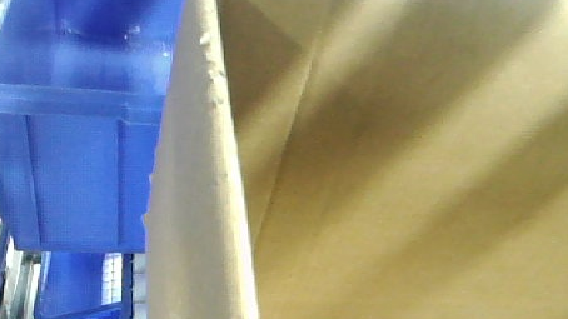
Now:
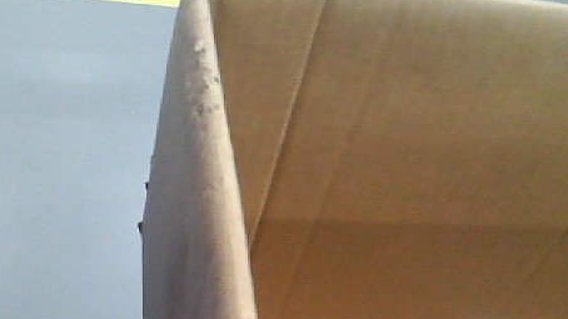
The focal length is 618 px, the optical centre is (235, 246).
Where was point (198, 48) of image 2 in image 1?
[203, 41]
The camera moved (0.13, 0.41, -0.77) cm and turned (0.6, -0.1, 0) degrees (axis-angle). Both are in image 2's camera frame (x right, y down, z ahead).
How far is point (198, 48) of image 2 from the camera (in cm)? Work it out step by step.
In image 1: (203, 41)
Lens distortion: small
Without the rotation = (203, 41) rotated by (-0.6, 0.1, 0) degrees = (204, 48)
Disparity in x = 204 - 198 = 6 px, too small to triangulate
Estimated depth: about 16.7 cm
